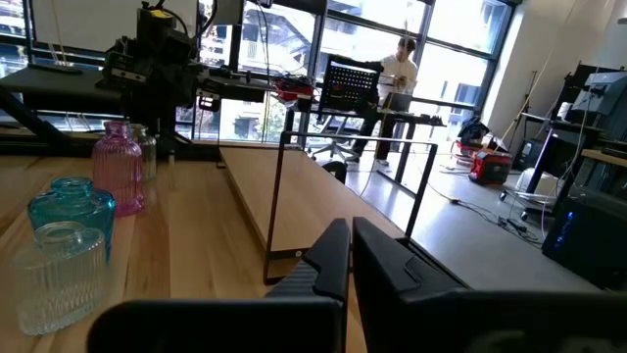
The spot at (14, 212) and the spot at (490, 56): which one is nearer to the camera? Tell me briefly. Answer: The spot at (14, 212), by the look of it.
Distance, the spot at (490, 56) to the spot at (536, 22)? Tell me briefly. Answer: Approximately 72 cm.
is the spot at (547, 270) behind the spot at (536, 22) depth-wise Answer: No
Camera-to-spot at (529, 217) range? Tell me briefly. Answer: Roughly 324 cm.
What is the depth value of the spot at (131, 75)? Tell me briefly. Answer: It's about 48 cm away.
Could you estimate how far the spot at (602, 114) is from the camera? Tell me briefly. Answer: It's 285 cm away.
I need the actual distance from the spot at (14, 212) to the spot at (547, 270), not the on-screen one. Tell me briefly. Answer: Close to 291 cm.
